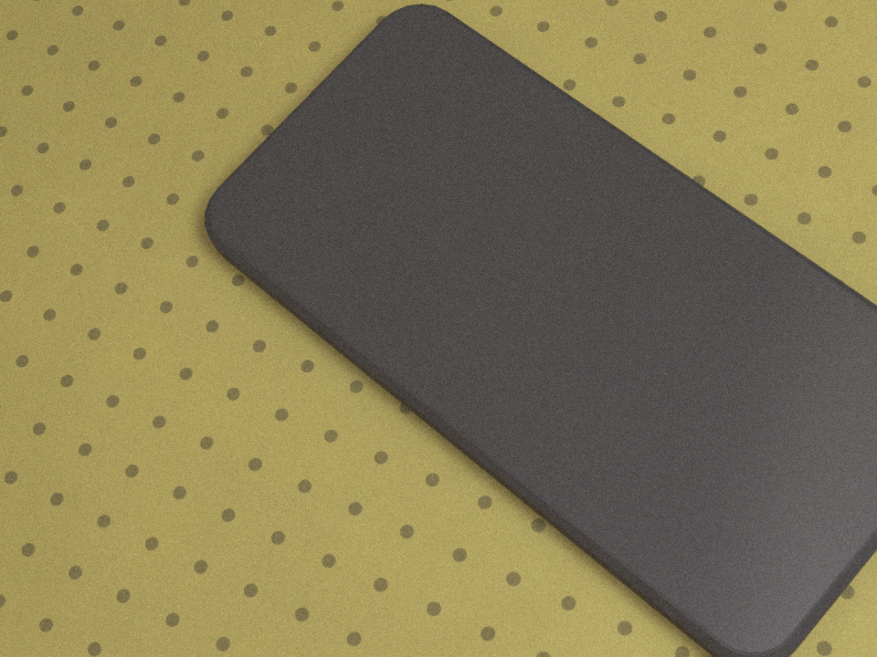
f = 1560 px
> What's the z-distance of the spot at pixel column 182, row 480 from the camera? Roughly is fine.
about 30 cm
> Can you tell how far the spot at pixel column 640, row 483 is from the camera? Roughly is fine.
about 28 cm
> The spot at pixel column 628, row 374 is how far from the camera? Roughly is fine.
about 29 cm
> how far between the spot at pixel column 477, row 453 and the spot at pixel column 562, row 123
Roughly is fine.
about 7 cm
> What is the depth value of the spot at pixel column 723, row 463? Roughly is fine.
about 28 cm
> The spot at pixel column 500, row 207 is less than 57 cm from camera, true? Write 1 for yes and 0 for no.
1
> Please tell me the depth of the spot at pixel column 477, row 453 as seen from the camera. Roughly is fine.
about 29 cm
